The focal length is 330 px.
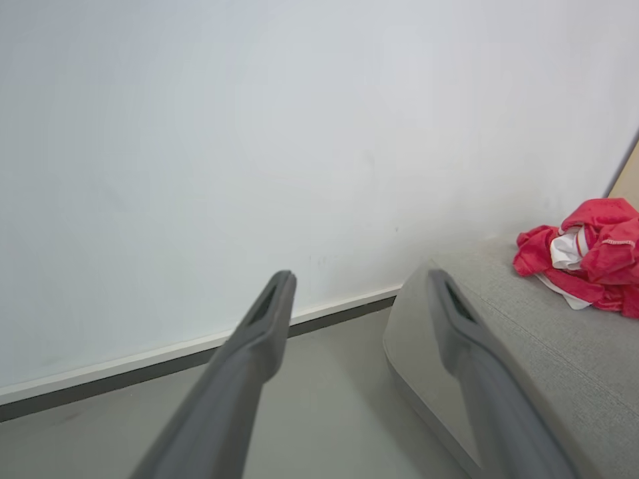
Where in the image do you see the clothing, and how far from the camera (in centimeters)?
(612, 266), 36.3 centimeters

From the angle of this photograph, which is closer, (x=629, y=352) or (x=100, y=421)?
(x=629, y=352)

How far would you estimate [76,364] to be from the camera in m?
0.564

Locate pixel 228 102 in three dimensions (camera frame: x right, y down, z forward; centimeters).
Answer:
(-13.0, -19.8, 49.1)

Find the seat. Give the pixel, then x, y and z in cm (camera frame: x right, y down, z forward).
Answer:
[626, 386], at (35.2, 17.0, 31.9)

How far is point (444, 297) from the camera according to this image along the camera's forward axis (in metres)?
0.088

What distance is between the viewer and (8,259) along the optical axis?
45.0 centimetres

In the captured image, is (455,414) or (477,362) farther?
(455,414)

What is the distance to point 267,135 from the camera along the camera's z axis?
538mm

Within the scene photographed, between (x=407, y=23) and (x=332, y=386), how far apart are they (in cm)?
71.0

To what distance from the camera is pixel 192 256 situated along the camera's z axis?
1.881ft

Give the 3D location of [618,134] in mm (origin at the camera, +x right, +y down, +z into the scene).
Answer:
(1147, -411, 1116)

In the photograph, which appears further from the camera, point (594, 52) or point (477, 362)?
point (594, 52)

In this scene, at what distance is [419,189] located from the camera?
30.11 inches

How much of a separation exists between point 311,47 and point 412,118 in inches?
10.07

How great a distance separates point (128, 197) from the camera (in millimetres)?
486

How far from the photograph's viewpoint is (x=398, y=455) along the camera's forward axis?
21.97 inches

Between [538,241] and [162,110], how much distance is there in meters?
0.572

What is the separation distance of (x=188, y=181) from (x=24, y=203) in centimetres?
19.5
